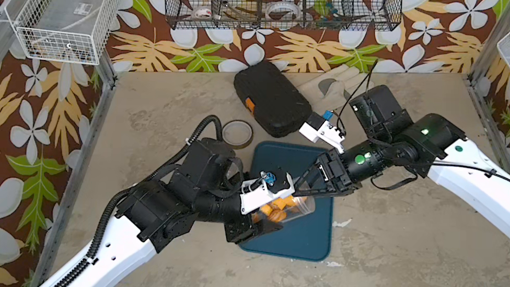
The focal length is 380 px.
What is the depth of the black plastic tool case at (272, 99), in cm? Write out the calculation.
True size ≈ 17.4 cm
Edge pixels: (249, 117), (294, 81)
Size in the image = √((294 − 249)² + (117 − 81)²) = 58 px
Distance = focal length × true size / size in the image = 380 × 17.4 / 58 = 114.0 cm
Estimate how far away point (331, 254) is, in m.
0.878
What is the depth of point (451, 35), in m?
1.159
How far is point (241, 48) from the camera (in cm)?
119.8
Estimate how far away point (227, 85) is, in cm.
121.2
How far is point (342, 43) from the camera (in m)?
1.178
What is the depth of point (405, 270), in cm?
85.8
